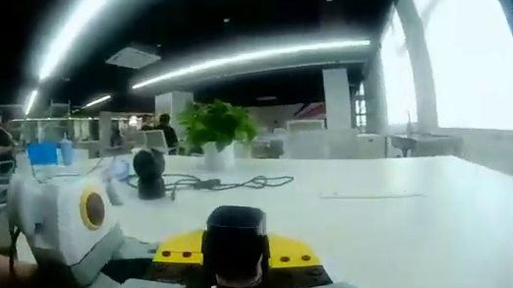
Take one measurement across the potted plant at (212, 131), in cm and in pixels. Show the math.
Actual size ≈ 26.7 cm
Opposite edges: (195, 148), (240, 107)
Apparent size = √((240 − 195)² + (148 − 107)²) = 61 px
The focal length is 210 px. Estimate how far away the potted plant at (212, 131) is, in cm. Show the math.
Distance = focal length × actual size / apparent size = 210 × 26.7 / 61 = 91.9 cm
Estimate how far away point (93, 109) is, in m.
4.372
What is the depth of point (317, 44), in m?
3.493
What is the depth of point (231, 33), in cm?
329.1
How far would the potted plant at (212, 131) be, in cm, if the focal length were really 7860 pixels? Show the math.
Distance = focal length × actual size / apparent size = 7860 × 26.7 / 61 = 3440.4 cm
